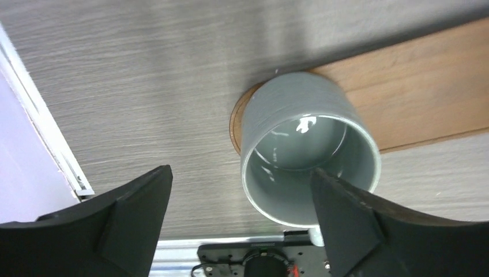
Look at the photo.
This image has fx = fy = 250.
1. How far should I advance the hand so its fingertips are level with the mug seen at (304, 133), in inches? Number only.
3.2
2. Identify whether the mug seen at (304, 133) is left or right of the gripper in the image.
right
